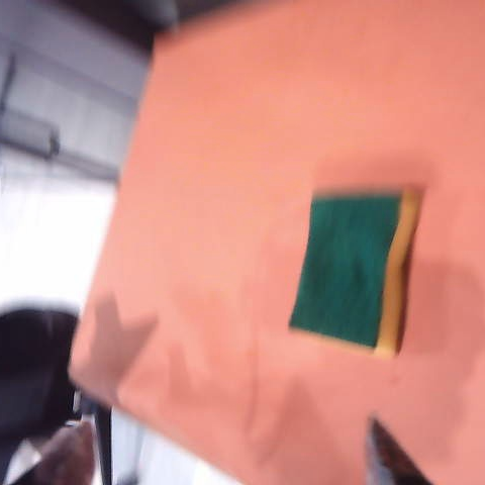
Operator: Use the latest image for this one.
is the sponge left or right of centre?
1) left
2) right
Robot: 2
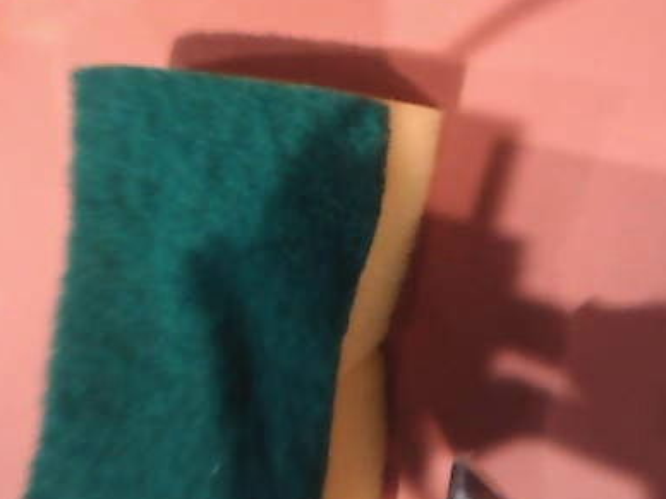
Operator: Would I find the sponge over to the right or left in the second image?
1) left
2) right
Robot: 1
